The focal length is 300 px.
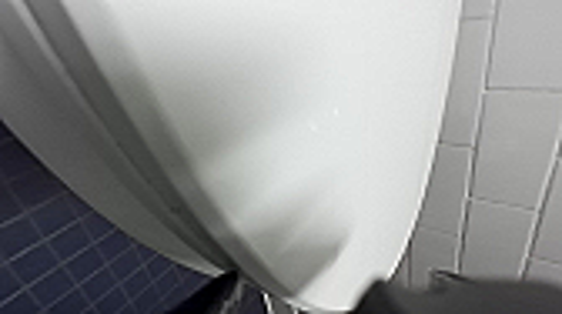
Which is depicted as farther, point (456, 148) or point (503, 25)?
point (456, 148)

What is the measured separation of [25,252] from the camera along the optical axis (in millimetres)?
441

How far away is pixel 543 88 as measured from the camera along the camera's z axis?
12.69 inches

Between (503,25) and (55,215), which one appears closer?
(503,25)

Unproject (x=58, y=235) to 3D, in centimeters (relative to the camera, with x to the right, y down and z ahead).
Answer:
(-34.8, 11.1, 47.4)

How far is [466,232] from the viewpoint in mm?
455

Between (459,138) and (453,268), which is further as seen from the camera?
(453,268)

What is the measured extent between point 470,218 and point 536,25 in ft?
0.86

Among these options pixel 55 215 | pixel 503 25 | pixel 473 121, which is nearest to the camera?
pixel 503 25

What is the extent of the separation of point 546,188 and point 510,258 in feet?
0.42

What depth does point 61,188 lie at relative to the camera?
46.7 centimetres

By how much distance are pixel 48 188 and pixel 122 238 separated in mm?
156

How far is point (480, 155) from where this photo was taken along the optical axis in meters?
0.39

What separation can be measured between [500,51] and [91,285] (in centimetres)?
69.5

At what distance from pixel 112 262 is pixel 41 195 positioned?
0.573 feet

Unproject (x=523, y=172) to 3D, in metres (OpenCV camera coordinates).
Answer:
(0.306, 0.008, 0.370)

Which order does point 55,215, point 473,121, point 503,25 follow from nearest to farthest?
1. point 503,25
2. point 473,121
3. point 55,215

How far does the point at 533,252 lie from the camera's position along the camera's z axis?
40.7cm

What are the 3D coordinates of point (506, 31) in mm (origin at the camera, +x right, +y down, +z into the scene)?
(247, -145, 321)

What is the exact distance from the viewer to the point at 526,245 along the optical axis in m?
0.41

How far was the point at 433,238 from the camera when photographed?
498 mm

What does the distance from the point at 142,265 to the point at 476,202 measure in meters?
0.60

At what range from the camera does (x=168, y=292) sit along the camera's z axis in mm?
661
